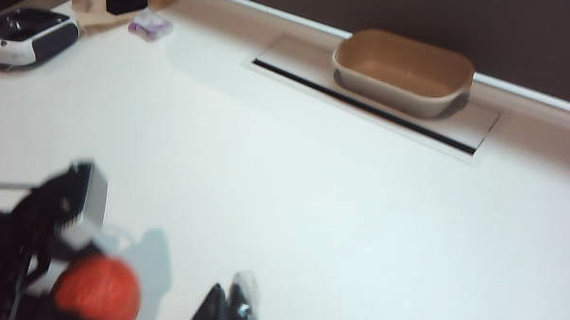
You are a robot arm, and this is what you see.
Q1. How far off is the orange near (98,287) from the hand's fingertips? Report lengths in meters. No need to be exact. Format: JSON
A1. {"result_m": 0.31}

